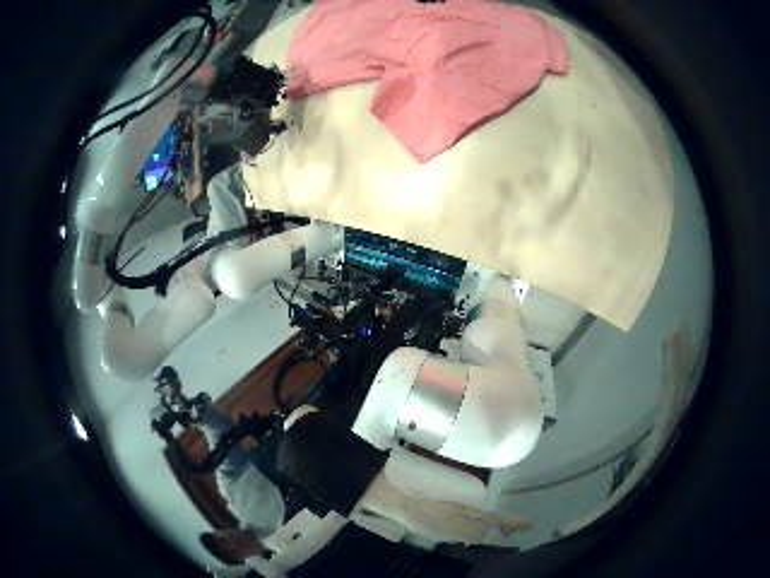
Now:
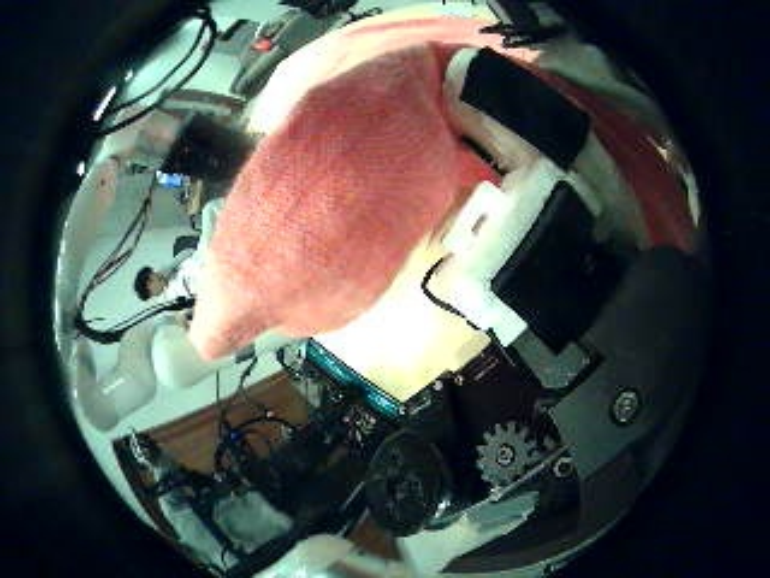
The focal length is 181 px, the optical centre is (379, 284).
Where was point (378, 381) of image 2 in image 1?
[413, 236]
